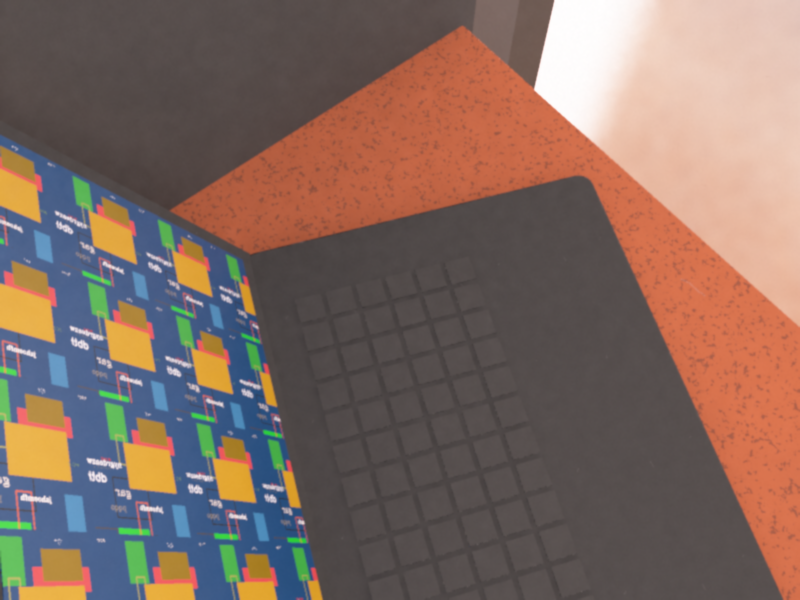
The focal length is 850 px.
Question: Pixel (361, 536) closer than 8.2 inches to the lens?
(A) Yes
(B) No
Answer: (B)

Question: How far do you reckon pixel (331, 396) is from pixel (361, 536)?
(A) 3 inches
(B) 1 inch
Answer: (A)

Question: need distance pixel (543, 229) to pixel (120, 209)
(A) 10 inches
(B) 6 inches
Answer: (A)

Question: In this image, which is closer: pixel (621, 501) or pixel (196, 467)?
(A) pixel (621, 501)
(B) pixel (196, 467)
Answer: (B)

